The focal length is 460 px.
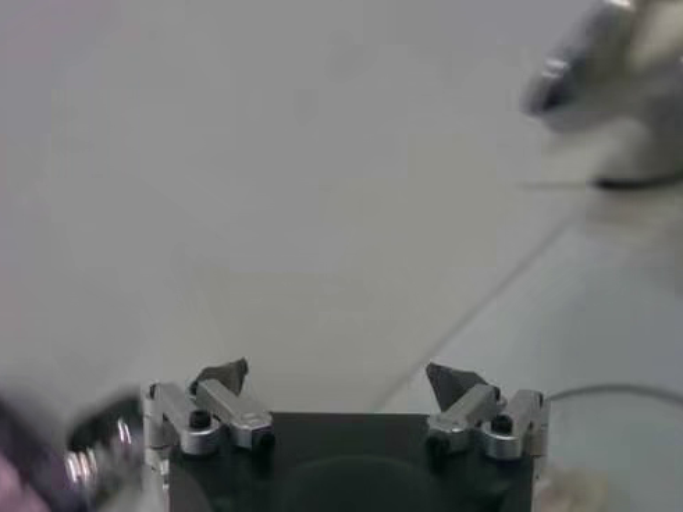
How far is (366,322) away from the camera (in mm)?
662

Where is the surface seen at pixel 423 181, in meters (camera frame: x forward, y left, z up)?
(0.635, -0.112, 0.102)

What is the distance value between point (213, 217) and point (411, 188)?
0.906 ft

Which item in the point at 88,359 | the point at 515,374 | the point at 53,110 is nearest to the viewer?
the point at 515,374

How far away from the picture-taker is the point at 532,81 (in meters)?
0.63

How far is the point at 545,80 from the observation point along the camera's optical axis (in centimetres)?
39.6

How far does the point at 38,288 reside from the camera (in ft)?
2.08

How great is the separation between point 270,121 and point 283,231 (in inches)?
5.87

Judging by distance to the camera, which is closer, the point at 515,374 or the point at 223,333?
the point at 515,374

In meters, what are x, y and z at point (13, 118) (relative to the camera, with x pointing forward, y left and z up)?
(0.588, 0.440, 0.183)

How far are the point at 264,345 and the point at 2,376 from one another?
39.7 centimetres

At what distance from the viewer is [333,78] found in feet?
1.99

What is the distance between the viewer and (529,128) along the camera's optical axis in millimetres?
632

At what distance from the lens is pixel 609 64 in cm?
40.5

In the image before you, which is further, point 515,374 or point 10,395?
point 10,395

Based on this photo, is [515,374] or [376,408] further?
[376,408]

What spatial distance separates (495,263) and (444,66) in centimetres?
27.8

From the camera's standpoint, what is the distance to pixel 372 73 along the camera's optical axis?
61.0cm

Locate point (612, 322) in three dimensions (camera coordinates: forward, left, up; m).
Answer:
(0.449, -0.261, -0.064)

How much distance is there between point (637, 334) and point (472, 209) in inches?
10.93

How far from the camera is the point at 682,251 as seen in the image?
1.119ft

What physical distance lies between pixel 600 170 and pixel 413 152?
0.37 metres

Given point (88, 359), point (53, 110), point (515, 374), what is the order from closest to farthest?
1. point (515, 374)
2. point (53, 110)
3. point (88, 359)
